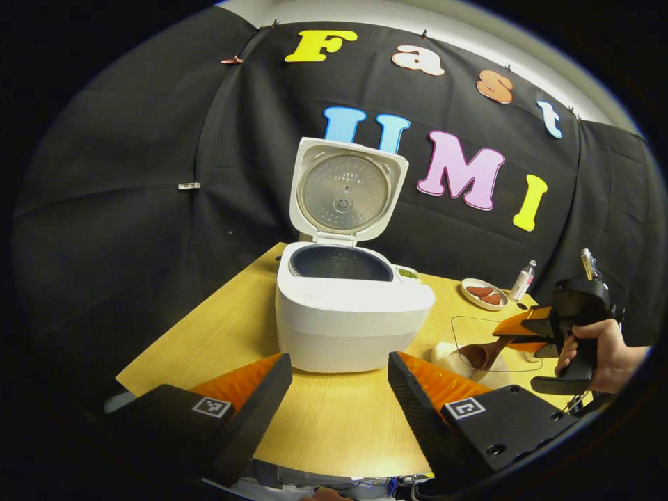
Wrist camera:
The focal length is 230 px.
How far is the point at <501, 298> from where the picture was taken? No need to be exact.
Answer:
0.65 m
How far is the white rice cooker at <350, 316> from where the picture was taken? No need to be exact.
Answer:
0.25 m
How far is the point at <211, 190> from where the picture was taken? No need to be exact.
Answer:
0.80 m
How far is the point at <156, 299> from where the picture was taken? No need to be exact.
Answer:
0.68 m
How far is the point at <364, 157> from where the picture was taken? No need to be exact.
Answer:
0.42 m
